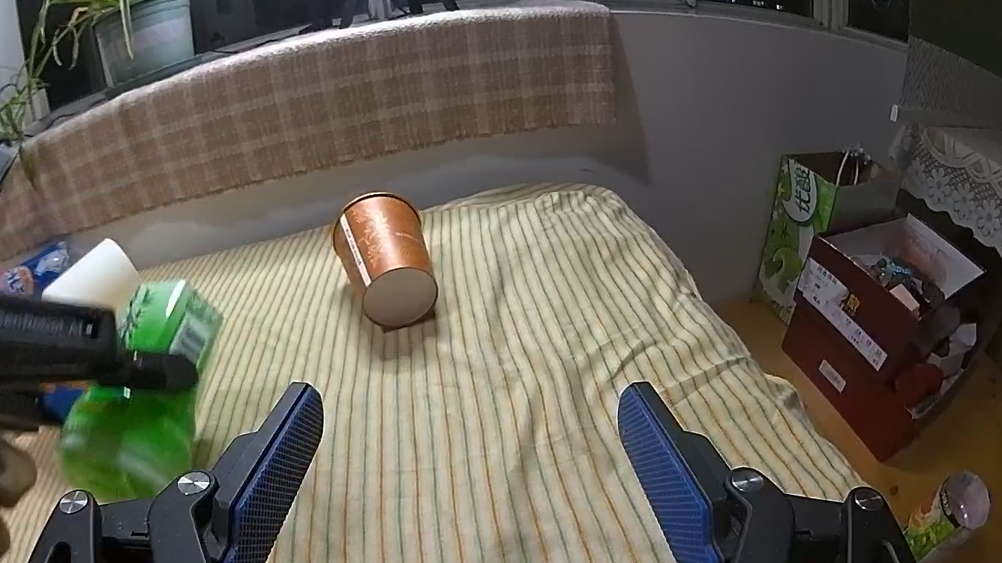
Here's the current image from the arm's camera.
Q1. Suppose the camera faces due south. Is the cup on the east or west side of the green bottle seen at (124,441)?
A1. West

Q2. Suppose a laser rangefinder on the camera measures both. Which reflection returns sooner, the green bottle seen at (124,441) or the cup?
A2. The green bottle

Q3. Would moving the gripper rightward in the image take it from the green bottle seen at (124,441) toward the cup?
A3. Yes

Q4. If pixel size alone were used to judge real size, would that method overestimate or underestimate the cup relative to the green bottle seen at (124,441)?
A4. Underestimate

Q5. Cutting away the image from the top down, is the green bottle seen at (124,441) gone before the cup?
A5. No

